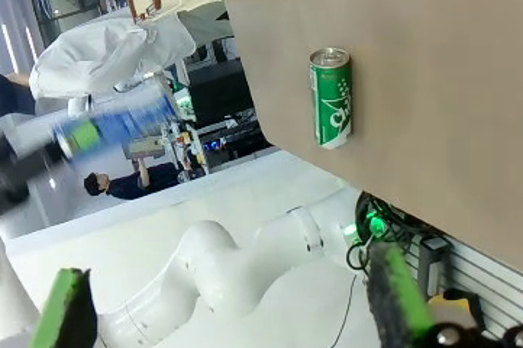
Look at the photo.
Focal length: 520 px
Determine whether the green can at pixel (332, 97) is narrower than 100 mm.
Yes

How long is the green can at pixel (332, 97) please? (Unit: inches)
Approx. 5.3 in

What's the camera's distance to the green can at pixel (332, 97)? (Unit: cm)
Approx. 66.9 cm

